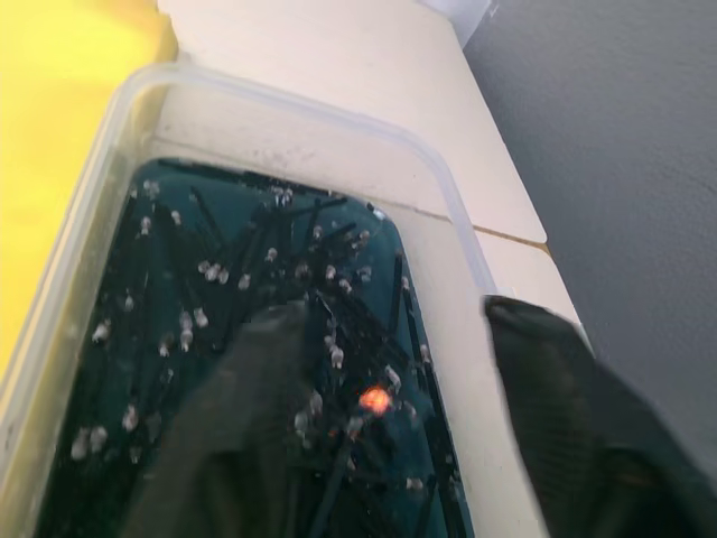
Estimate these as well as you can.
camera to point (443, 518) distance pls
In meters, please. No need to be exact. 0.16 m
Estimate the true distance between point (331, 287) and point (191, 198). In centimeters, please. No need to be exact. 7 cm
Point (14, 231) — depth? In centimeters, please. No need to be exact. 15 cm
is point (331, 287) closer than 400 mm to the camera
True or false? True
